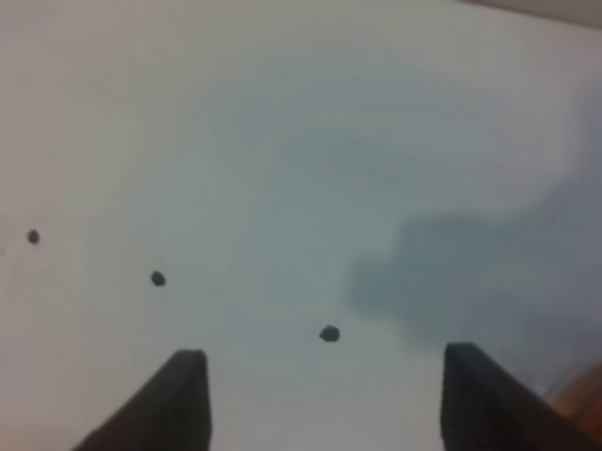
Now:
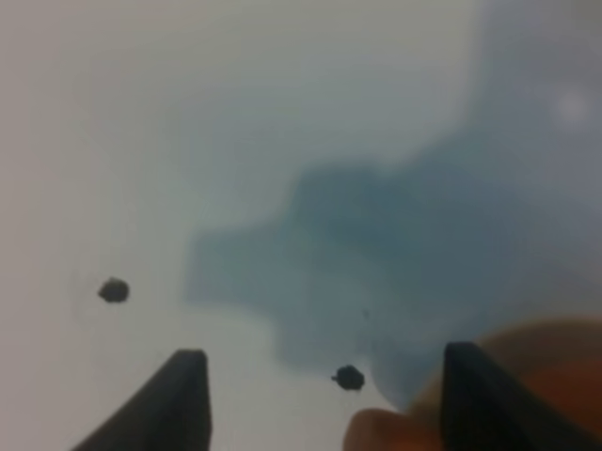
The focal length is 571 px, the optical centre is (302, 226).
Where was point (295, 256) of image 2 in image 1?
[454, 308]
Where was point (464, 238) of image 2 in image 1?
[575, 295]
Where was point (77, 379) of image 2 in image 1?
[308, 389]
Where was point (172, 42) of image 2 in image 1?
[367, 174]
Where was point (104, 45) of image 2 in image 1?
[325, 178]
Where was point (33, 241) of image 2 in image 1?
[280, 298]
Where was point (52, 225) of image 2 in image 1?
[292, 288]
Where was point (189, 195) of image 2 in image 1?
[380, 268]
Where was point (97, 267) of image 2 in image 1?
[320, 315]
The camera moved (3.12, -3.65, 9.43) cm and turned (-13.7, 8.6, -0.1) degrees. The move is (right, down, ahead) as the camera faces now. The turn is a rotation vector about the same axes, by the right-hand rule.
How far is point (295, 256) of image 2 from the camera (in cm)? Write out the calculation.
Match in image 1: (454, 308)
Lens distortion: small
Without the rotation = (454, 308) rotated by (13.7, -8.6, 0.1) degrees = (364, 170)
Shift in y = 170 − 256 = -86 px
Pixels from centre = 170 − 226 = -56 px
Depth = (focal length × move down − pixels from centre × move ahead) ÷ shift = (571 × (-3.65) − (-56) × 9.43) ÷ (-86) = (-2084.15 − (-528.08)) ÷ (-86) = -1556.07 ÷ (-86) = 18.1 cm
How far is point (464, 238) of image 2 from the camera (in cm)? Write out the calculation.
Match in image 1: (575, 295)
Lens distortion: small
Without the rotation = (575, 295) rotated by (13.7, -8.6, 0.1) degrees = (476, 158)
Shift in y = 158 − 238 = -80 px
Pixels from centre = 158 − 226 = -68 px
Depth = (focal length × move down − pixels from centre × move ahead) ÷ shift = (571 × (-3.65) − (-68) × 9.43) ÷ (-80) = (-2084.15 − (-641.24)) ÷ (-80) = -1442.91 ÷ (-80) = 18.0 cm
